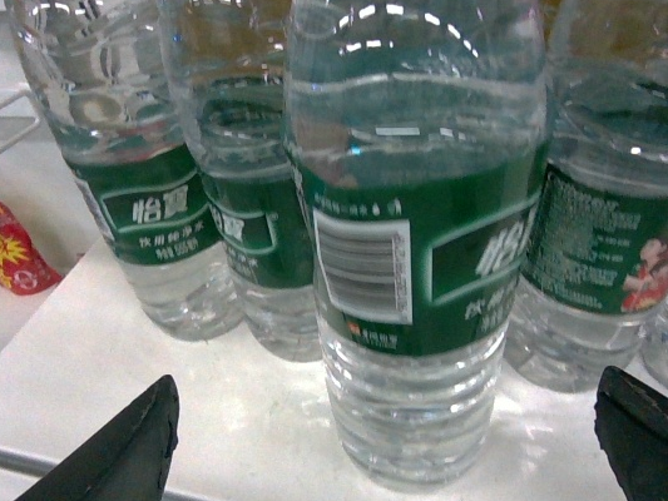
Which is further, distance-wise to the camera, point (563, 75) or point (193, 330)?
point (193, 330)

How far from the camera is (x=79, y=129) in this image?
0.633 feet

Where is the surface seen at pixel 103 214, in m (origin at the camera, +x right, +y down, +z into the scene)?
(-0.100, -0.015, 0.216)

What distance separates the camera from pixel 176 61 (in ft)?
0.559

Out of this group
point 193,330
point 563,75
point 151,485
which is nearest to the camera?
point 151,485

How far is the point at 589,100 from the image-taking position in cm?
14.9

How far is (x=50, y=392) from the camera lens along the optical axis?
260 mm

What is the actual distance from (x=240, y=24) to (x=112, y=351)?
19.9 centimetres

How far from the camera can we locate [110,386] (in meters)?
0.259

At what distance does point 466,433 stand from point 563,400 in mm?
77

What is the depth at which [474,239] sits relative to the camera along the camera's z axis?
105 mm

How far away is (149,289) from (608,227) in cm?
20.2

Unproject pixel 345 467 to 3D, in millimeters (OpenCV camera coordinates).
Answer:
(5, 96, 213)

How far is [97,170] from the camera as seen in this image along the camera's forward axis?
0.658 ft

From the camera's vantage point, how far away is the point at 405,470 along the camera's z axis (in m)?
0.193

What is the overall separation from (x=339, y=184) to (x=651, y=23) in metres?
0.102

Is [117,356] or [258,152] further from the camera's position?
[117,356]

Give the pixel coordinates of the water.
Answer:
[409,277]
